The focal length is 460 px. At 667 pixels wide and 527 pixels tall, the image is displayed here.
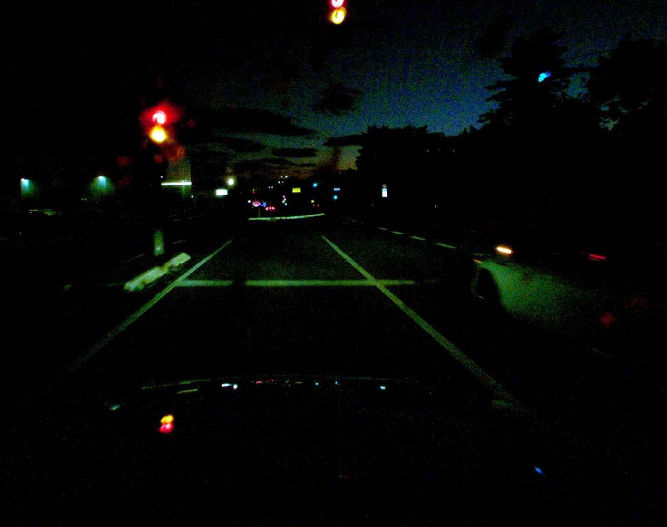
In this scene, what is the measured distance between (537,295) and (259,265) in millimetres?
6876

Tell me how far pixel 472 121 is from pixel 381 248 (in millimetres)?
26295

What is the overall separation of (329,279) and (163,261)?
399cm

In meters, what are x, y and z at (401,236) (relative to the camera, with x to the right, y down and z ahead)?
(2.64, -1.12, 18.94)

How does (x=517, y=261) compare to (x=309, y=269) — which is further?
(x=309, y=269)

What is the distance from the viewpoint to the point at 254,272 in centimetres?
953

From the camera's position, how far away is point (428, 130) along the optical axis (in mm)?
65533

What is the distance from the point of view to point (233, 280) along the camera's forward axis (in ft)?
28.2

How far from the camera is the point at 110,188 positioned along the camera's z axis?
63035mm

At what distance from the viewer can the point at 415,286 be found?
831 centimetres

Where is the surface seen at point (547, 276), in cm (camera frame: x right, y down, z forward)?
(199, 10, 472)

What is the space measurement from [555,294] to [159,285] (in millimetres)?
6122

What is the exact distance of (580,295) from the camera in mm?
4266

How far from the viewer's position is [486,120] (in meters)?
35.2

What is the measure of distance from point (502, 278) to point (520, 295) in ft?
1.30

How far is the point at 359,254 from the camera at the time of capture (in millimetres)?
13056

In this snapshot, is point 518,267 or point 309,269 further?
point 309,269

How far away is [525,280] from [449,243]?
11.0m

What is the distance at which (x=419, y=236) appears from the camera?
19.0m

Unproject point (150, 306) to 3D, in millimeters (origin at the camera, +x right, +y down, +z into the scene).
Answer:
(-2617, 606, 6444)
